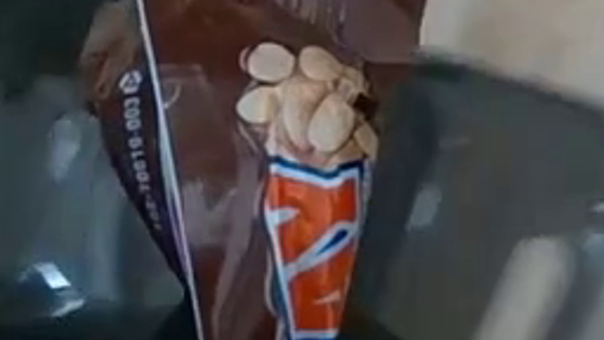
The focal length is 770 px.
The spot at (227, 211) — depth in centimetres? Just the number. 8.1
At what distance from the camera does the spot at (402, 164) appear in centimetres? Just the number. 27.0
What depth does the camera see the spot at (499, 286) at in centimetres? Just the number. 30.2
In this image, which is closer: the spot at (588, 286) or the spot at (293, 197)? spot at (293, 197)
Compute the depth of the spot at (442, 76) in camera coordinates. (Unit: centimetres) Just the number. 26.3
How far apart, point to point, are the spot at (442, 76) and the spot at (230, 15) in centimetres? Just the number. 18.5
